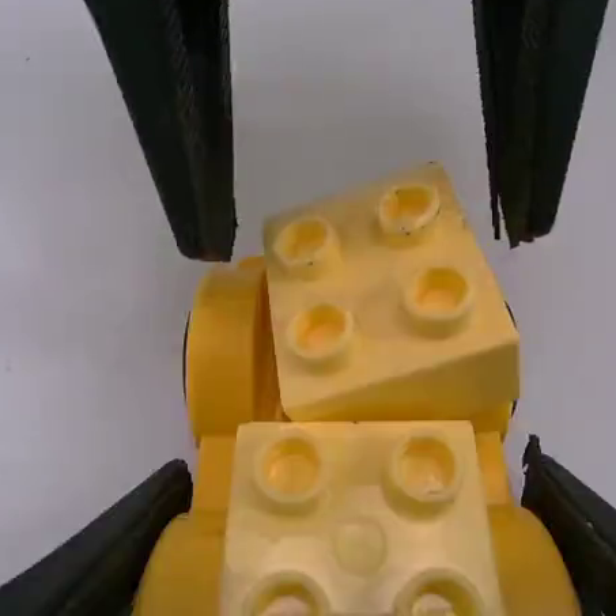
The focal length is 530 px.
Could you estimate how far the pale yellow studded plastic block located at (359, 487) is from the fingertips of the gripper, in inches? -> 1.2 inches
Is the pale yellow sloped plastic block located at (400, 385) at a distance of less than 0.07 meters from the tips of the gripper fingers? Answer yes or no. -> Yes
